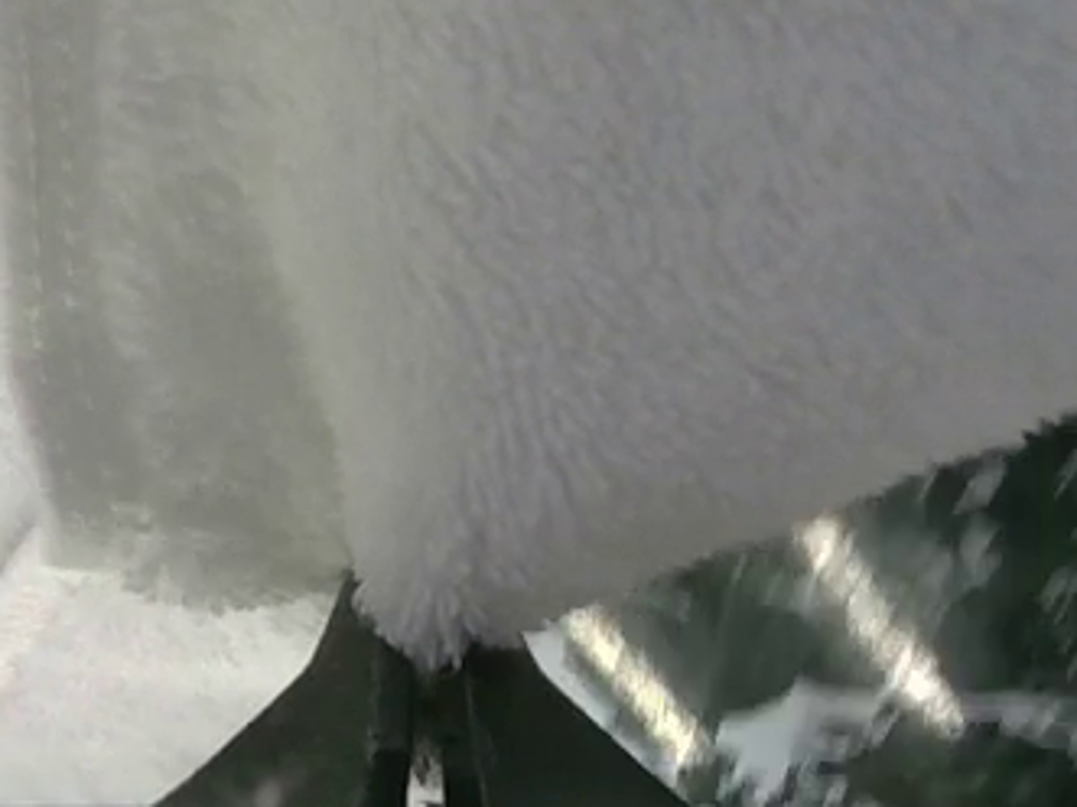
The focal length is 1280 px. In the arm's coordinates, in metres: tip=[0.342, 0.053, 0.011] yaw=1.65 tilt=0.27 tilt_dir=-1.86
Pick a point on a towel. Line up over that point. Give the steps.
Towel: pixel (619, 92)
Going straight down, the gripper lands at: (429, 585)
Offset right in the image ≈ 0.016 m
Offset up in the image ≈ 0.067 m
Image right, in the arm's axes = (cos(yaw), sin(yaw)) = (cos(1.65), sin(1.65)) = (-0.079, 0.997)
Image up, in the arm's axes = (-sin(yaw), cos(yaw)) = (-0.997, -0.079)
Move = offset right × image right + offset up × image up = 0.016 × (-0.079, 0.997) + 0.067 × (-0.997, -0.079) = (-0.068, 0.011) m
New position = tip + move = (0.342, 0.053) + (-0.068, 0.011) = (0.274, 0.064) m
Distance to move = √((-0.068)² + 0.011²) = 0.069 m
Lined up already (within 0.02 m)? 0.069 ≥ 0.02, so no
